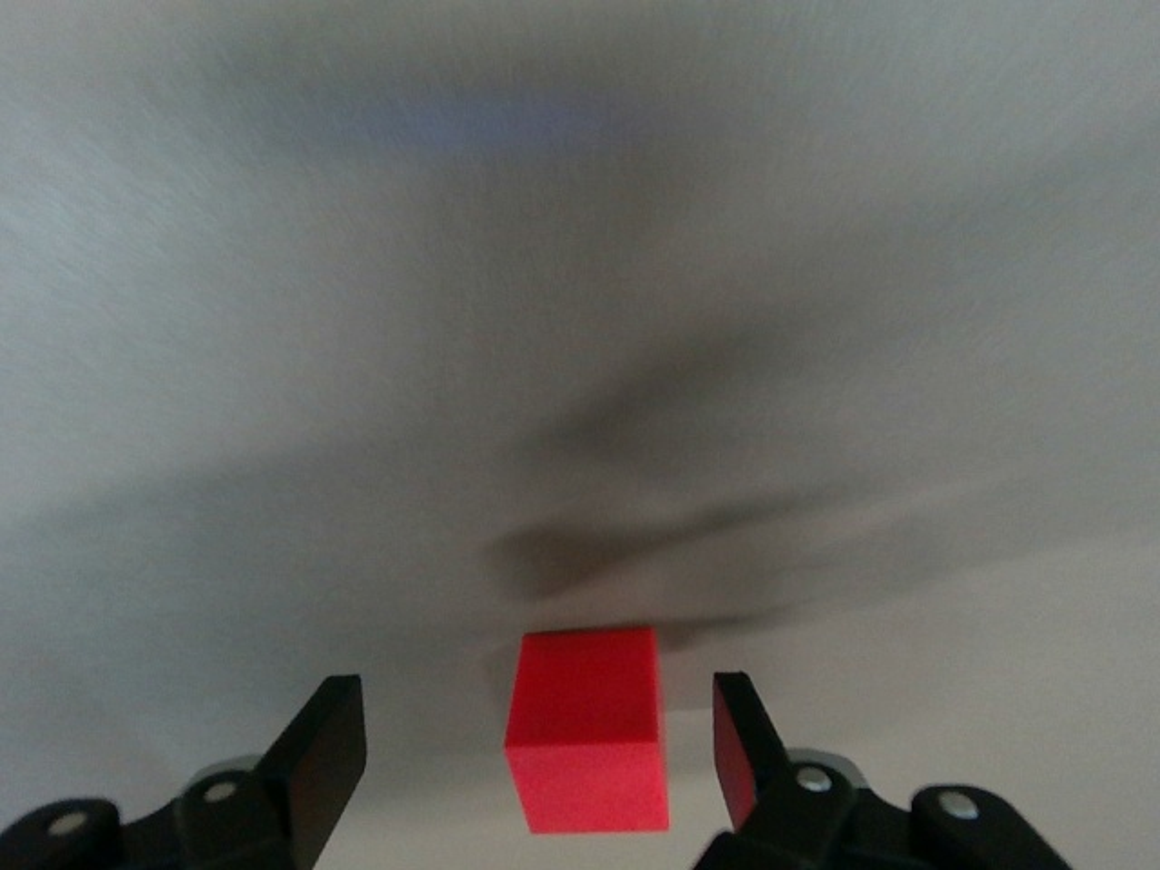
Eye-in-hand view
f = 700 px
[INFO] width of the red cube at <586, 725>: 1.5 inches
